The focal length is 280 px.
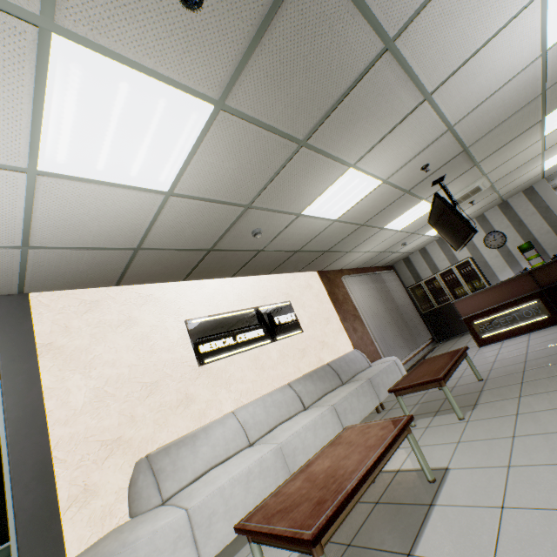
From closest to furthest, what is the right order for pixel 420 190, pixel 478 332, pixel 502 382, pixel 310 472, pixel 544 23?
pixel 310 472 < pixel 544 23 < pixel 502 382 < pixel 420 190 < pixel 478 332

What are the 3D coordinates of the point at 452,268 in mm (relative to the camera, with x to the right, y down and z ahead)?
(5810, -333, 9273)

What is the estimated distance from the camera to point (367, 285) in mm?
8688

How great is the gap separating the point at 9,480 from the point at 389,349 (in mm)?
7511

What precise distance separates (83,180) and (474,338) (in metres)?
7.92

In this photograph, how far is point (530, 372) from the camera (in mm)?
3910

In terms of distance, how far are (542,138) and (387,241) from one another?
347 centimetres

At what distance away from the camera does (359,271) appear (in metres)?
9.11

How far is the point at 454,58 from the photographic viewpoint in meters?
2.57

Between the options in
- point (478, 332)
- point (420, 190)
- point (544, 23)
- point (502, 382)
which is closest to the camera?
point (544, 23)

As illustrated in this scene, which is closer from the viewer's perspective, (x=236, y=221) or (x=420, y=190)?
(x=236, y=221)

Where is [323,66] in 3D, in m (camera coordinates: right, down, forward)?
(0.34, -1.62, 2.12)

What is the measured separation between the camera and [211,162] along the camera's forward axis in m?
2.55

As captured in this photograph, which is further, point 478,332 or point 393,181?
point 478,332

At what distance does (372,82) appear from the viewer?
2.45 metres

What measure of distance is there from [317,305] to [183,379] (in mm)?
3712

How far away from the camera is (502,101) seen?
11.6ft

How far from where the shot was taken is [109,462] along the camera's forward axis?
3.02m

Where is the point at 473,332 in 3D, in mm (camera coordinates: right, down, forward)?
(4642, 1292, 6617)

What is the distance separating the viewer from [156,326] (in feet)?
13.3

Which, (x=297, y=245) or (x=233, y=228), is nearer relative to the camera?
(x=233, y=228)

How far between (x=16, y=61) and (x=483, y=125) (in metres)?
5.00

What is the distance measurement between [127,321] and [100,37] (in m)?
3.21
